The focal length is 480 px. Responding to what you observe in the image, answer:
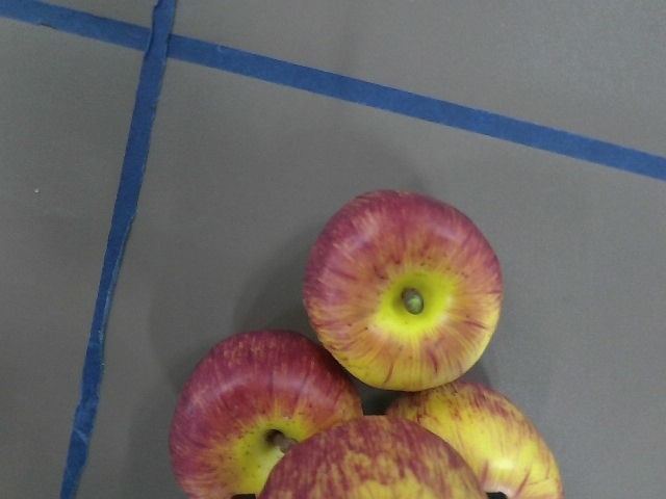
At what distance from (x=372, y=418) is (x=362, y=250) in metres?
0.051

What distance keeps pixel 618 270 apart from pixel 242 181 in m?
0.173

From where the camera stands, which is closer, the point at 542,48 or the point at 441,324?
the point at 441,324

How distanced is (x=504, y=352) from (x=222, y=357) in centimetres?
12.7

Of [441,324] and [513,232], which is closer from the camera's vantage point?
[441,324]

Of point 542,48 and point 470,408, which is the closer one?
point 470,408

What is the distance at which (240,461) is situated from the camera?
0.547 ft

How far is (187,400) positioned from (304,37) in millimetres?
152

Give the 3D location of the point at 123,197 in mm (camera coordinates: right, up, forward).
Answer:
(-92, 24, 211)

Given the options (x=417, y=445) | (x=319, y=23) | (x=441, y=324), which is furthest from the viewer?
(x=319, y=23)

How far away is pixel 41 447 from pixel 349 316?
0.172 m

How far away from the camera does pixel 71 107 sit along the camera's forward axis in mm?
207

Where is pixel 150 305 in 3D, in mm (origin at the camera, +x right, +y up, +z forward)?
(-82, -24, 217)

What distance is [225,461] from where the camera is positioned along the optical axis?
0.540 feet

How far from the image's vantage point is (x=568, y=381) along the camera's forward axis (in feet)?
0.729

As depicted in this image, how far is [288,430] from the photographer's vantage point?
0.168m

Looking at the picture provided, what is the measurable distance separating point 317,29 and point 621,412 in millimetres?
221

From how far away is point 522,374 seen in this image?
222 mm

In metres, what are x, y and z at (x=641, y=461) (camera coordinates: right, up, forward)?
(0.146, -0.099, 0.227)

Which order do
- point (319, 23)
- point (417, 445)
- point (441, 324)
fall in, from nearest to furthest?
1. point (417, 445)
2. point (441, 324)
3. point (319, 23)

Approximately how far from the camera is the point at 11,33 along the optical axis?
0.666 ft

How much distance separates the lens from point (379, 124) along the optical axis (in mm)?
209

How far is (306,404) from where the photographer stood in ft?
0.542
